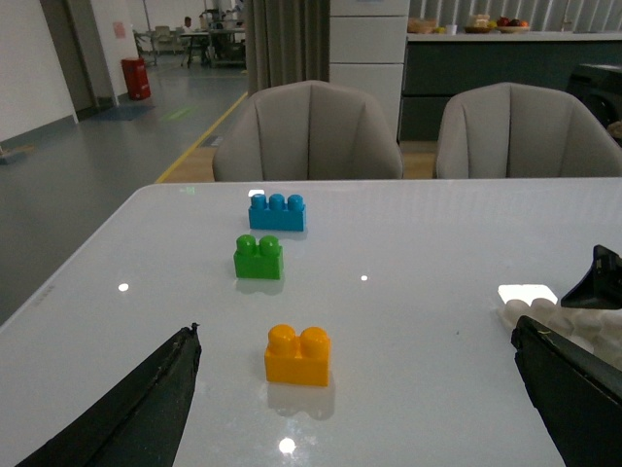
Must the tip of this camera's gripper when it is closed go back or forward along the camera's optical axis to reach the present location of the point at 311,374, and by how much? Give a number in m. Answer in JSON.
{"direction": "forward", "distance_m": 0.282}

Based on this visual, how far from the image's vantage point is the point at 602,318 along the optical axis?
420mm

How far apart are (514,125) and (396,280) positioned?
0.75 meters

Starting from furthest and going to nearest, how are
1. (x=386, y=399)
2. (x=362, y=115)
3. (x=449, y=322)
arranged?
(x=362, y=115) > (x=449, y=322) > (x=386, y=399)

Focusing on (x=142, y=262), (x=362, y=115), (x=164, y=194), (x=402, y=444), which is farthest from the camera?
(x=362, y=115)

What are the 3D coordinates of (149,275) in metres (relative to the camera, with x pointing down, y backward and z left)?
(0.054, -0.575, 0.240)

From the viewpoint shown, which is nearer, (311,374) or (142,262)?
(311,374)

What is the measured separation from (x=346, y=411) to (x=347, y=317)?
0.435ft

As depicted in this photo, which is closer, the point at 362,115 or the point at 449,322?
the point at 449,322

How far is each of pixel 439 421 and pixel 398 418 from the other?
38 millimetres

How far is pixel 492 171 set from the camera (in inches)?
41.90

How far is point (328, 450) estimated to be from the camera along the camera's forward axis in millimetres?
340

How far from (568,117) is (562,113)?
21mm

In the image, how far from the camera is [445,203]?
2.559 ft

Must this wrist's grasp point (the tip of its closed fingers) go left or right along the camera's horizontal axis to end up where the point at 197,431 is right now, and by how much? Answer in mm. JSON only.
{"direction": "left", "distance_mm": 113}

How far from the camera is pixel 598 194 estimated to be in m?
0.81

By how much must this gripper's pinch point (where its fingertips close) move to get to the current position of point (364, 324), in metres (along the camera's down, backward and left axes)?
(0.083, -0.374, -0.057)

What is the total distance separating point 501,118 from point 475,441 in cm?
93.4

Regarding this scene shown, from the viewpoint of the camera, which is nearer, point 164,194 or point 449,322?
point 449,322

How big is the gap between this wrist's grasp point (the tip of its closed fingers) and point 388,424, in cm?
30.7

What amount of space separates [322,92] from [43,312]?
82.3 centimetres

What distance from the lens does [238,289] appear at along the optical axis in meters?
0.54

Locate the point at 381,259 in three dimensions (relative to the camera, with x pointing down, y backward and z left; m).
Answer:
(0.031, -0.603, -0.109)

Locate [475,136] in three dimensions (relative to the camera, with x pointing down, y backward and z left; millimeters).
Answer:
(-275, -1035, -441)

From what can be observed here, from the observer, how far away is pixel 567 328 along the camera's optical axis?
425 mm

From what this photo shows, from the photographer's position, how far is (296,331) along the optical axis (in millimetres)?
467

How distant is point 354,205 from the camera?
0.77m
